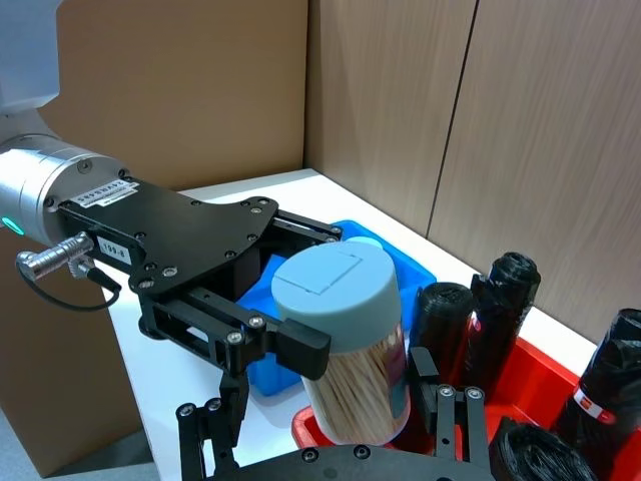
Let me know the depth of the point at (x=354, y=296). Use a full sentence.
The camera's distance to the point at (x=354, y=296) comes out to 6.0 inches.
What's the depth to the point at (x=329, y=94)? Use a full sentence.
The point at (x=329, y=94) lies at roughly 31.8 inches from the camera.
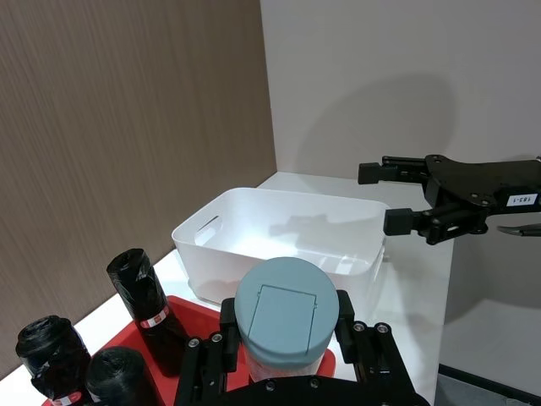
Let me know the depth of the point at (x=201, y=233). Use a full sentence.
The camera's distance to the point at (x=201, y=233) comes out to 23.1 inches.
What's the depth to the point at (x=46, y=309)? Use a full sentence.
The point at (x=46, y=309) lies at roughly 18.4 inches from the camera.
